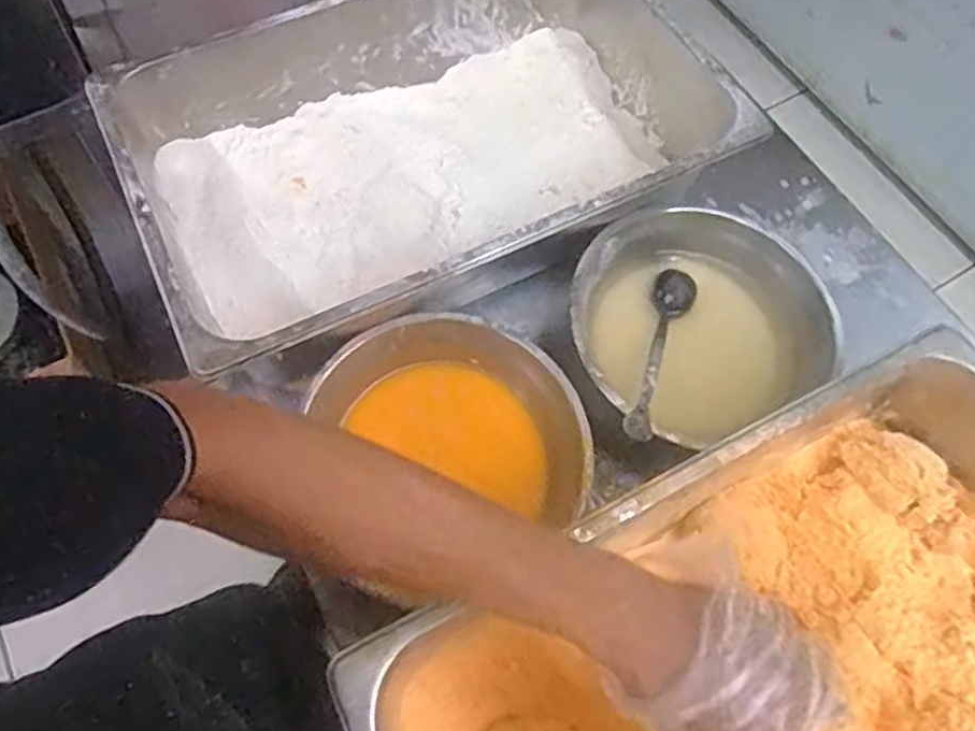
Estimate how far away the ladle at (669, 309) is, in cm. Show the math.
Opposite edges: (680, 270), (630, 437)
Actual size ≈ 15.0 cm
Size in the image = √((680 − 630)² + (437 − 270)²) = 174 px
Focal length ≈ 750 px
Distance from the camera = focal length × actual size / size in the image = 750 × 15.0 / 174 = 64.7 cm
